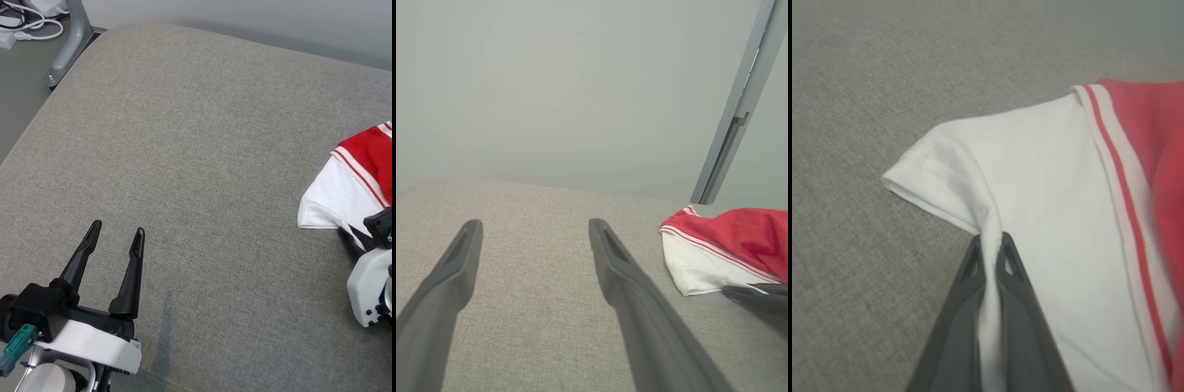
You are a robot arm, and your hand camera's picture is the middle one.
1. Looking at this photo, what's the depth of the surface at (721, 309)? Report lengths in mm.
277 mm
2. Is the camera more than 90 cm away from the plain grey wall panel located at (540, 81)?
Nope
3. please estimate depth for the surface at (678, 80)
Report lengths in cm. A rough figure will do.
69 cm
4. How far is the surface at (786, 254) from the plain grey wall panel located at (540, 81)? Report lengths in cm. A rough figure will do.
59 cm
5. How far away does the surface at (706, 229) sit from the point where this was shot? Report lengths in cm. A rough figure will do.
38 cm
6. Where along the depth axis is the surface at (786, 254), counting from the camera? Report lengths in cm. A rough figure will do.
32 cm
